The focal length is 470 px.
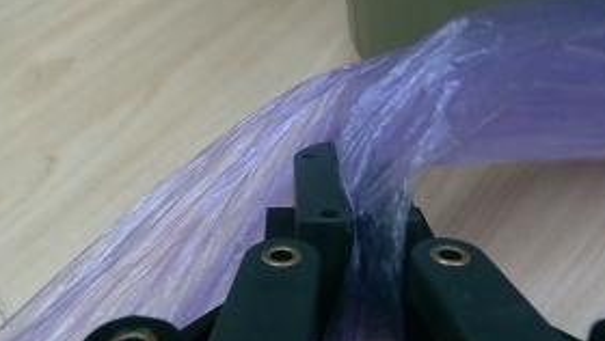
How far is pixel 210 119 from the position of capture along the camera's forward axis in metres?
0.234

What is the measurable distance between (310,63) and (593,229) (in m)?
0.153

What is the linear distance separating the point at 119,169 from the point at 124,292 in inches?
2.60

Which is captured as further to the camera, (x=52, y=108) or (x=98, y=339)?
(x=52, y=108)

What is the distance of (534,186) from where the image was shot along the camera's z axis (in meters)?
0.193

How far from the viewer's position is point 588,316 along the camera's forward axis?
0.524 ft

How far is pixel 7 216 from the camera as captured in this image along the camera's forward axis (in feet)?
0.692

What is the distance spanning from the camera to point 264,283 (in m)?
0.068

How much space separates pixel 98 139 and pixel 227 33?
9.6 cm

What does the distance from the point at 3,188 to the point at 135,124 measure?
6.8cm

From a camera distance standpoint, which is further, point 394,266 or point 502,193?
point 502,193

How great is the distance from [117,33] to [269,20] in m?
0.094

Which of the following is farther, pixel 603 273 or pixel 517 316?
pixel 603 273

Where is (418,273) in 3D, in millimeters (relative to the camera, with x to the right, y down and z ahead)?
(18, 16, 74)

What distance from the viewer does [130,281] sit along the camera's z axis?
0.180 meters

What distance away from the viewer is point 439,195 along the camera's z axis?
195 mm

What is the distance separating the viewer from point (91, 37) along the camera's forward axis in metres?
0.287

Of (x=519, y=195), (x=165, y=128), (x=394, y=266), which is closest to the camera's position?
(x=394, y=266)

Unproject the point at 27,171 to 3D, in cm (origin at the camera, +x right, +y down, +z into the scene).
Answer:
(-13.4, 0.1, 22.6)

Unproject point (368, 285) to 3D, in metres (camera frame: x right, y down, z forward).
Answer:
(0.012, 0.021, 0.087)

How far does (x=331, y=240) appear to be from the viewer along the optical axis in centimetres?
8.4

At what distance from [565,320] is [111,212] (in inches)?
7.24

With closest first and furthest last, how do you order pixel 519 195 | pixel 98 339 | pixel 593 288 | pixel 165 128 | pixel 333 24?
pixel 98 339 < pixel 593 288 < pixel 519 195 < pixel 165 128 < pixel 333 24
